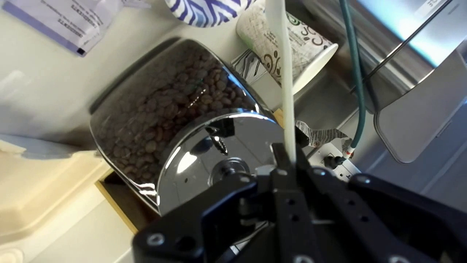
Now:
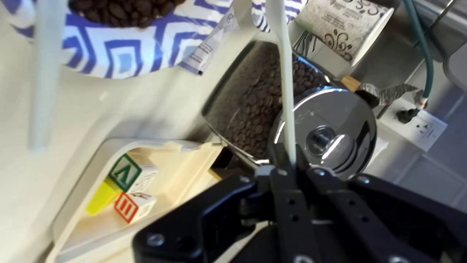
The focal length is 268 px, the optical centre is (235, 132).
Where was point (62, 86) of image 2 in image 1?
out of view
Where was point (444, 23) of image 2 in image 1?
[381, 74]
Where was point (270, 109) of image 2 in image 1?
[171, 122]
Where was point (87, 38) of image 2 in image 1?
out of view
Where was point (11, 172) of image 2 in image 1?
out of view
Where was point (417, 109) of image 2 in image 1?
[343, 157]
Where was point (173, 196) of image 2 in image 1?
[32, 215]
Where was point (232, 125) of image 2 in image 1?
[116, 135]
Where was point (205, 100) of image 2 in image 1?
[95, 95]
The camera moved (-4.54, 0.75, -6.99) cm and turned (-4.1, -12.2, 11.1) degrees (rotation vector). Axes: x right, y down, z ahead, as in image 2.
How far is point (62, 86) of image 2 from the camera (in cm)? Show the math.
Same point in image 1: out of view, so can't triangulate
Depth ≈ 17.3 cm
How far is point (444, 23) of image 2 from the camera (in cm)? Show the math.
Same point in image 1: (381, 74)
Lens distortion: small
Without the rotation = (381, 74) rotated by (4.1, 12.2, -11.1) degrees = (451, 4)
Parallax in y = 4 - 23 = -19 px
Pixels from centre = 4 - 132 = -128 px
Depth = (focal length × move down - pixels from centre × move ahead) / parallax = (268 × 0.75 - (-128) × (-6.99)) / (-19) = (201 - 894.72) / (-19) = -693.72 / (-19) = 36.5 cm
